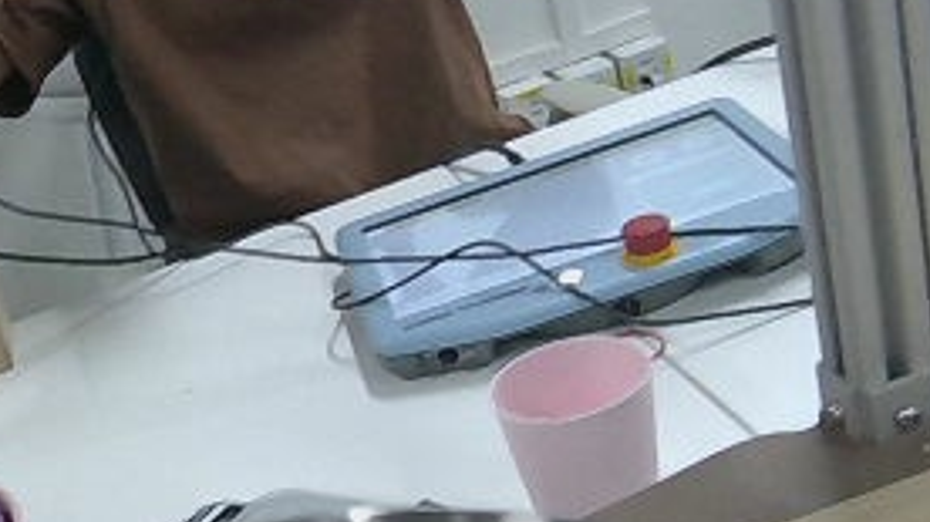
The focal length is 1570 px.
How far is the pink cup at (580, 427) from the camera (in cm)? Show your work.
Real span ≈ 6.9 cm
Endpoints: (505, 431), (656, 423)
Span in the image = √((656 - 505)² + (431 - 423)²) = 151 px
Depth = focal length × real span / span in the image = 1570 × 6.9 / 151 = 71.7 cm
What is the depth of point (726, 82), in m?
1.22
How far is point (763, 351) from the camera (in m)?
0.86
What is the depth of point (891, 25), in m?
0.50
